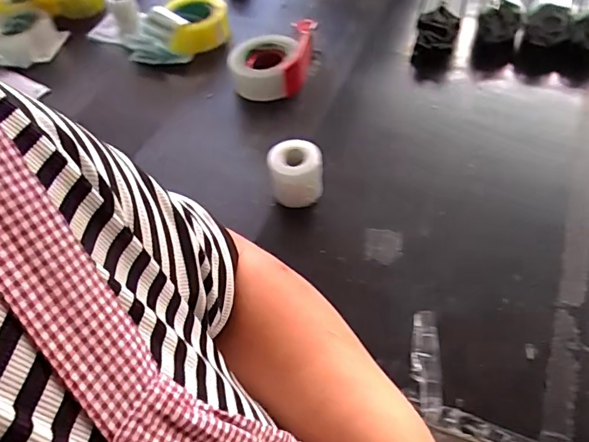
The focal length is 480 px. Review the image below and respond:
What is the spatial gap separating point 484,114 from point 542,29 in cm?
23.2

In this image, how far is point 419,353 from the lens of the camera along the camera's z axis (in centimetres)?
50.7

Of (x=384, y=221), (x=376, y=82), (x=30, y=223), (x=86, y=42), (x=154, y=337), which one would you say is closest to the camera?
(x=30, y=223)

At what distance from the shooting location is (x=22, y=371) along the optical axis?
0.172m

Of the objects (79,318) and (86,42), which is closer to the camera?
(79,318)

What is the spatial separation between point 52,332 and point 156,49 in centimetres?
80.2

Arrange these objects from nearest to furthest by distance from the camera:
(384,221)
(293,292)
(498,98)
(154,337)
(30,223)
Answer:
(30,223) → (154,337) → (293,292) → (384,221) → (498,98)

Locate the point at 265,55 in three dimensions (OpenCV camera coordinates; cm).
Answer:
(-4.7, -26.6, 77.2)

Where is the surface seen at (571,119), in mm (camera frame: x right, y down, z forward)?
(397, -146, 687)

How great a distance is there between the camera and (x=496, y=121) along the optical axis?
2.254ft

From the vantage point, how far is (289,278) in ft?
1.216

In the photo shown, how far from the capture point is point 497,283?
1.846 feet

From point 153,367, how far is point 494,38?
874 mm

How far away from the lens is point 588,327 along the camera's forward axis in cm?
51.0

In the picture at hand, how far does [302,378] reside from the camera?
0.308 meters

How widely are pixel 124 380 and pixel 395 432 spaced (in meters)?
0.154

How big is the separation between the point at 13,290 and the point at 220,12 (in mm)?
779

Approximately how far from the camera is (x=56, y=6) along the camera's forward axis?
0.984 m

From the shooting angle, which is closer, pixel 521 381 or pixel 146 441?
pixel 146 441

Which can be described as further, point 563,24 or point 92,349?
point 563,24

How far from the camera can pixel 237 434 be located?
226mm

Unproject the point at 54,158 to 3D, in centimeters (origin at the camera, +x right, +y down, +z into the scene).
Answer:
(-10.6, -2.8, 21.3)

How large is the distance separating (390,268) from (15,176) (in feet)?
1.437
